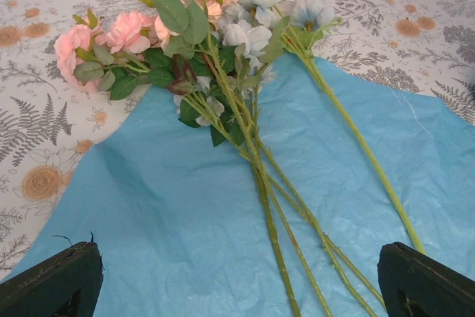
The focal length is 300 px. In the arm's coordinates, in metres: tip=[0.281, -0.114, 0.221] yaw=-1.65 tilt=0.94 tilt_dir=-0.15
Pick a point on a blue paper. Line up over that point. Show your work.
Blue paper: at (160, 194)
Spot straight below the gripper: (219, 294)
Offset right in the image ≈ -0.066 m
Offset up in the image ≈ 0.096 m
Image right, in the arm's axes = (cos(yaw), sin(yaw)) = (cos(-1.65), sin(-1.65)) = (-0.079, -0.997)
Image up, in the arm's axes = (-sin(yaw), cos(yaw)) = (0.997, -0.079)
Move = offset right × image right + offset up × image up = -0.066 × (-0.079, -0.997) + 0.096 × (0.997, -0.079) = (0.101, 0.058) m
Goal = tip + move = (0.281, -0.114) + (0.101, 0.058) = (0.382, -0.056) m
Distance to move = √(0.101² + 0.058²) = 0.116 m
Lined up already (within 0.02 m)? 0.116 ≥ 0.02, so no
